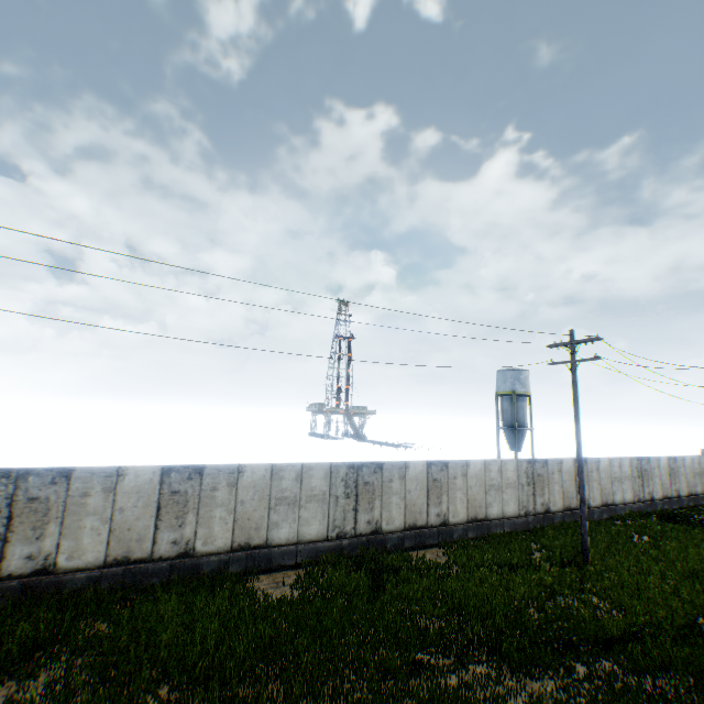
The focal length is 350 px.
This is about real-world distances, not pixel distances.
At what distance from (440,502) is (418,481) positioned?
1626mm

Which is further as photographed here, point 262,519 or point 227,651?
point 262,519

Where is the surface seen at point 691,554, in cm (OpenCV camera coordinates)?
(1510, 903, 1566)

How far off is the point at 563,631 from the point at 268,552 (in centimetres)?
939

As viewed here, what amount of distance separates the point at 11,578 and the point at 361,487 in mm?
11096

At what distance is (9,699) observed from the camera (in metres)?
6.68

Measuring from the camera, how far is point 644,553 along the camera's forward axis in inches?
611

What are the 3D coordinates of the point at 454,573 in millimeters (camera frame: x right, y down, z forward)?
(3917, 8442, 13406)

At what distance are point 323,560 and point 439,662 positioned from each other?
6527 millimetres

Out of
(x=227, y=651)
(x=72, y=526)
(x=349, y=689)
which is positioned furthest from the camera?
(x=72, y=526)

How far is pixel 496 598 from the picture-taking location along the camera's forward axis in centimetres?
1111

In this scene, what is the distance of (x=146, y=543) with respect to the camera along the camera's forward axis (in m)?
11.3

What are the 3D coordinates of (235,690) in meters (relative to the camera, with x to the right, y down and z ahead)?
(-2.32, 6.75, 7.03)

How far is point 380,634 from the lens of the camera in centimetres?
931

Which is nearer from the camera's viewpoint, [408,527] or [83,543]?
[83,543]

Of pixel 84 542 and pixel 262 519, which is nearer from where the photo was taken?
pixel 84 542

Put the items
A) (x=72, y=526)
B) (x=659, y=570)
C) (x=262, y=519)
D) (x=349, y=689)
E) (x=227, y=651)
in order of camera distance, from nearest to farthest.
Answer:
1. (x=349, y=689)
2. (x=227, y=651)
3. (x=72, y=526)
4. (x=262, y=519)
5. (x=659, y=570)

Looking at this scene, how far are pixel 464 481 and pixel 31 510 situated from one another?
16.6 m

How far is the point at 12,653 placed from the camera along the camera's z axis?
7.66 meters

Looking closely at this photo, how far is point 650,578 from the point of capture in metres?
12.6

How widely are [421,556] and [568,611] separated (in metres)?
5.27

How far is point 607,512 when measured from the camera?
22.0m

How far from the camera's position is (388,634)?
906 cm
